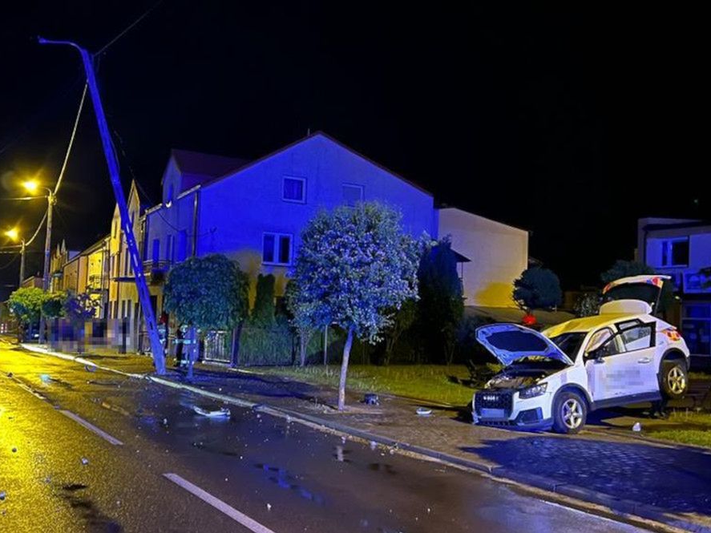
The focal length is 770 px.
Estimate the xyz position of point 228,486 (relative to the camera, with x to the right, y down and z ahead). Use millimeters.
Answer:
(-1376, 2394, 8411)

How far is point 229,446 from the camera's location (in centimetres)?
1123

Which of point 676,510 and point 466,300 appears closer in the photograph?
point 676,510

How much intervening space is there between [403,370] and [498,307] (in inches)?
644

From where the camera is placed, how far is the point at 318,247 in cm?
1563

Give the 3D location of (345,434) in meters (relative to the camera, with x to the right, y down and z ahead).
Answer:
(-0.16, 2.86, 13.24)

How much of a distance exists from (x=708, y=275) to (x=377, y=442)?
18.7ft

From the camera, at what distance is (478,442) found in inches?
466

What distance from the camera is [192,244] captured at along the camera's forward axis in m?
32.2

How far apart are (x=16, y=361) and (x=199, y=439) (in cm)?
2110

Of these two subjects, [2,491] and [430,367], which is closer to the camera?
[2,491]

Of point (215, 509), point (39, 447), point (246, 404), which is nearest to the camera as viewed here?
point (215, 509)

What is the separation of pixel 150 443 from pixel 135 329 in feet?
90.9

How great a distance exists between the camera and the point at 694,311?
3158cm

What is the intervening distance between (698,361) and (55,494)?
93.6 feet

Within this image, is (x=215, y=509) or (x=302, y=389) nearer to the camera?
(x=215, y=509)

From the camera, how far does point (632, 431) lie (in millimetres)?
13239

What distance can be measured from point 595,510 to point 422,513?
195 centimetres

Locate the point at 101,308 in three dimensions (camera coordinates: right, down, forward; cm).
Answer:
(-1599, 267, 4871)

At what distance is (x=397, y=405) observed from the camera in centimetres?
1655

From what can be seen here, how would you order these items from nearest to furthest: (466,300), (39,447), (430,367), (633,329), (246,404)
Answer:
1. (39,447)
2. (633,329)
3. (246,404)
4. (430,367)
5. (466,300)

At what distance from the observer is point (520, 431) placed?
1303 centimetres

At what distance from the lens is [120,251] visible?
45776 mm
